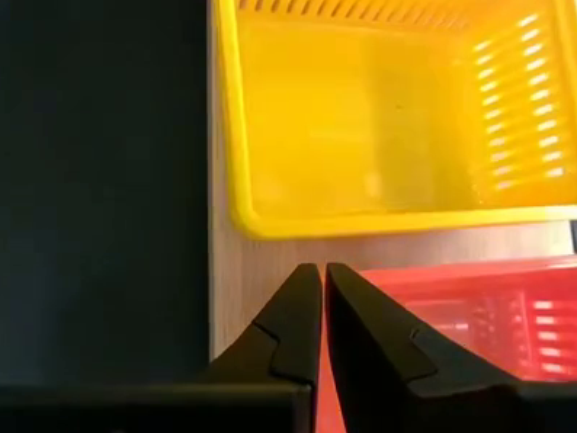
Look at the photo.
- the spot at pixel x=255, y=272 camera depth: 197 millimeters
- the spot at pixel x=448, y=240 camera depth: 248 millimeters
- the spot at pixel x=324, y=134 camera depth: 245 millimeters
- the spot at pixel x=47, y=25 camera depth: 223 millimeters
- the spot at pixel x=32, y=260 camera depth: 205 millimeters
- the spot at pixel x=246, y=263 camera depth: 196 millimeters
